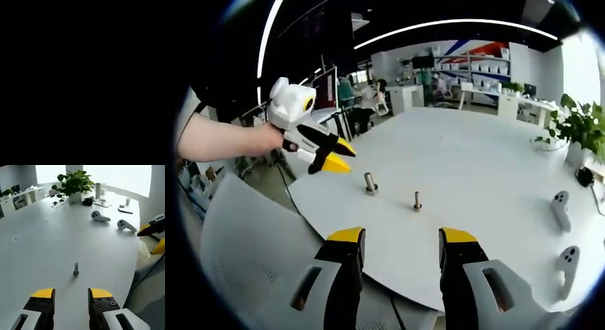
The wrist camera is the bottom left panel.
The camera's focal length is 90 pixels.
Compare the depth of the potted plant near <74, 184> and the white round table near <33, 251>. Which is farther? potted plant
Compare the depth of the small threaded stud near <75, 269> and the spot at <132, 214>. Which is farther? spot at <132, 214>
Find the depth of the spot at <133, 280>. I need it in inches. 11.8
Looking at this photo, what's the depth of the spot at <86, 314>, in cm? 21.1
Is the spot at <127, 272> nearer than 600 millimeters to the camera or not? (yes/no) Yes
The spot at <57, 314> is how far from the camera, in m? 0.203
